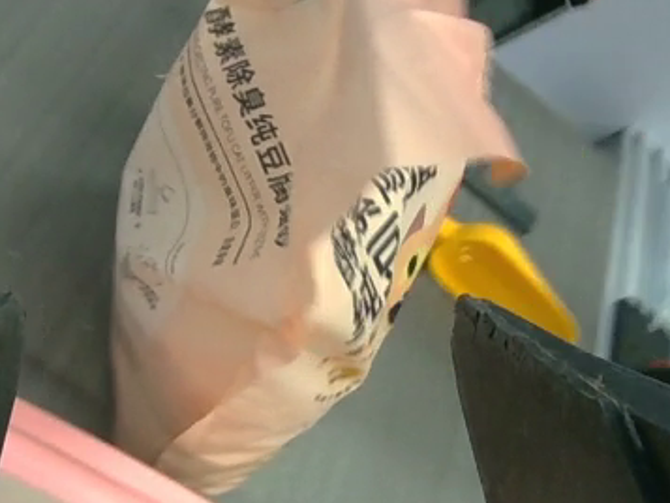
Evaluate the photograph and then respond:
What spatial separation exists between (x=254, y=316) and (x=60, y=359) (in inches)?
6.83

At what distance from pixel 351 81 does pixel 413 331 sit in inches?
13.69

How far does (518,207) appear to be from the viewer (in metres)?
0.639

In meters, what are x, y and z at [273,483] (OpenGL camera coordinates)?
(-0.037, -0.135, -0.434)

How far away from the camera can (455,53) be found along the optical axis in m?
0.201

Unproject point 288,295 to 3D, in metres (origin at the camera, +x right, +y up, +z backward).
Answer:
(-0.016, -0.015, -0.252)

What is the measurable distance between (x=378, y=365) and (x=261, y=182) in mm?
264

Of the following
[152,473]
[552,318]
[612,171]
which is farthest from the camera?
[612,171]

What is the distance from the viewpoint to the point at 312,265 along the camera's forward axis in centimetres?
24.3

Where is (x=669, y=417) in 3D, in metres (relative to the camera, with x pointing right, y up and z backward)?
(0.038, -0.019, -0.089)

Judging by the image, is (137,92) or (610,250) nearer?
(137,92)

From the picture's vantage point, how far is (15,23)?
43.4 cm

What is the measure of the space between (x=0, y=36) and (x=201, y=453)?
0.920 feet

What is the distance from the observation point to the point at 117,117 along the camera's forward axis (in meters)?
0.454

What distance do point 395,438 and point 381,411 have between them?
0.062 feet

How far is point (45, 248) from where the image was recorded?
1.311 ft

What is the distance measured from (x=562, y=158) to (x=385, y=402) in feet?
1.111

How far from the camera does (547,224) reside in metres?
0.668

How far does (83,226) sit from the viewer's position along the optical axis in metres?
0.418

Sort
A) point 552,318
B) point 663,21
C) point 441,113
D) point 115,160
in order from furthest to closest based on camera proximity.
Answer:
1. point 663,21
2. point 552,318
3. point 115,160
4. point 441,113

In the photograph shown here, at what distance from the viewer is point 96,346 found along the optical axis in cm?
39.9

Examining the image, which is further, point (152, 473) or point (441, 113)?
point (152, 473)

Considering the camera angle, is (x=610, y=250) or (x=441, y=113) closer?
(x=441, y=113)
